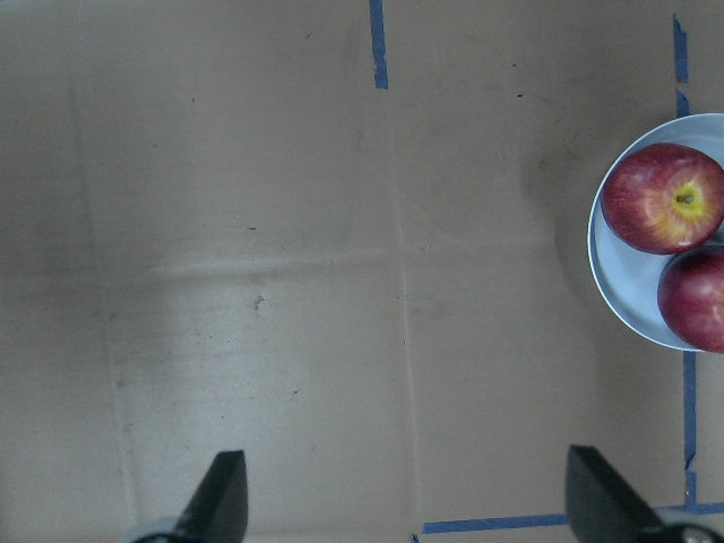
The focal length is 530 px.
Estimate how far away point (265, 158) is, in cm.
42.4
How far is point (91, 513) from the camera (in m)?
0.453
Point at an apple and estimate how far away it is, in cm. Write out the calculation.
Location: (662, 197)
Opposite edges: (662, 143), (662, 253)
Apparent size = 253 - 143 = 110 px
Actual size: about 7.7 cm
Distance from the camera = focal length * actual size / apparent size = 530 * 7.7 / 110 = 37.1 cm
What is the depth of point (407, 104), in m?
0.418
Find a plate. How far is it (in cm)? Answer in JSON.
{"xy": [627, 274], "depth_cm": 41.5}
